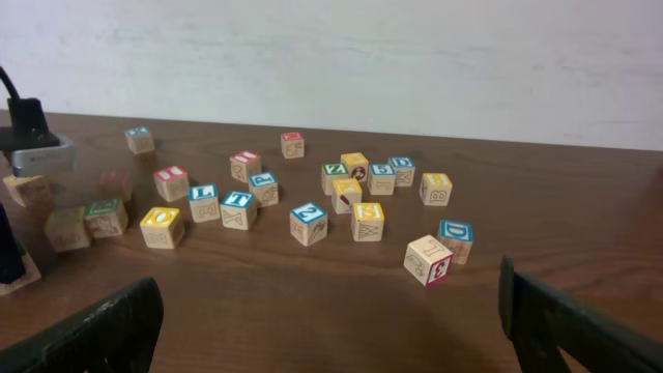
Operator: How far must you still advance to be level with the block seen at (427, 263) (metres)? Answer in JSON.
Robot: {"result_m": 0.168}
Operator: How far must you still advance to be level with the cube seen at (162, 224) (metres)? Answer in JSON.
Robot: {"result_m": 0.207}
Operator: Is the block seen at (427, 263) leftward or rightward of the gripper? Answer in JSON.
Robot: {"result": "right"}
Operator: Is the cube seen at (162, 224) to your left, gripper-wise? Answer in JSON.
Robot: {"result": true}
